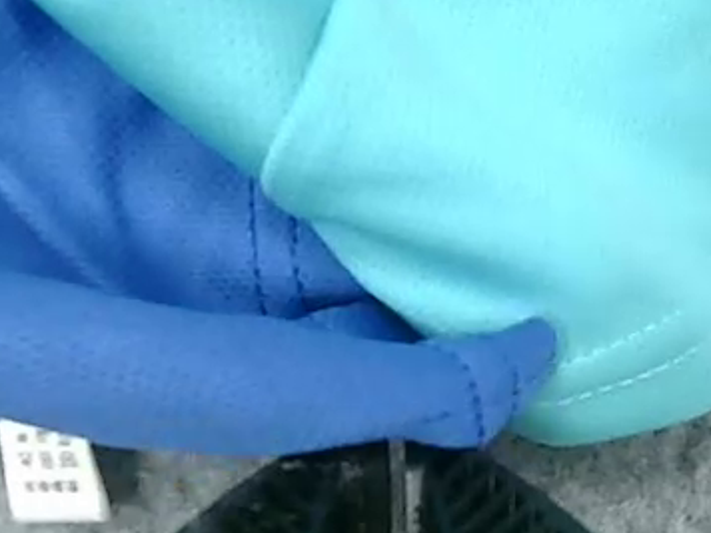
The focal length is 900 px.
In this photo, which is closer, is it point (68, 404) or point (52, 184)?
point (68, 404)

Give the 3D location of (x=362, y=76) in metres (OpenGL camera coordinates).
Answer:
(0.001, 0.024, -0.117)

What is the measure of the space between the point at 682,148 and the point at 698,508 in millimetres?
59

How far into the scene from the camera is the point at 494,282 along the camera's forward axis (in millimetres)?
125

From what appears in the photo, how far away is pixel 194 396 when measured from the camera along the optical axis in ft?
0.335

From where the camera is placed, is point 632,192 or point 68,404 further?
point 632,192

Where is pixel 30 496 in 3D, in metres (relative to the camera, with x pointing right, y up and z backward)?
(-0.045, -0.032, -0.131)

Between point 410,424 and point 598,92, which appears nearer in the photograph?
point 410,424

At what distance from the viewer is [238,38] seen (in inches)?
4.52

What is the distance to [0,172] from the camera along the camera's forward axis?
126 mm

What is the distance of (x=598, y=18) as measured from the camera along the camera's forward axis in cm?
13.0

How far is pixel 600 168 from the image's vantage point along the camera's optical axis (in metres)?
0.126

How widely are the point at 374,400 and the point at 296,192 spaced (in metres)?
0.031

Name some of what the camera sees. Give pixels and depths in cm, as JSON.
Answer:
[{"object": "small white label", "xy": [50, 466], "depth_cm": 13.1}, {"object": "teal sleeve", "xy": [622, 170], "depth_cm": 12.8}]

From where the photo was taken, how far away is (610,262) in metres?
0.123

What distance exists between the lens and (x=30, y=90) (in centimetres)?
12.7

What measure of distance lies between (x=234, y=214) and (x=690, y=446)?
81mm
